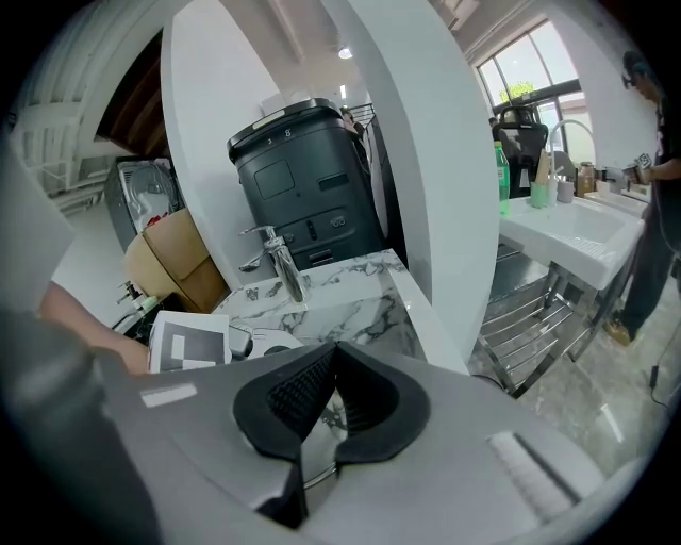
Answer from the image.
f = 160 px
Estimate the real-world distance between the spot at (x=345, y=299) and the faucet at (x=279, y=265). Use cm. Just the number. 14.9
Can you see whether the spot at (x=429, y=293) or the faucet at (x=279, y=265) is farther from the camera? spot at (x=429, y=293)
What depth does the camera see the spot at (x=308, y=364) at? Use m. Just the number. 0.078
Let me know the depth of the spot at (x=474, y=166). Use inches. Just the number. 10.1
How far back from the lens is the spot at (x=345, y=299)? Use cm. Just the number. 31.4
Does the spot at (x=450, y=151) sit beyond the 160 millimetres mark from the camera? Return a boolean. true
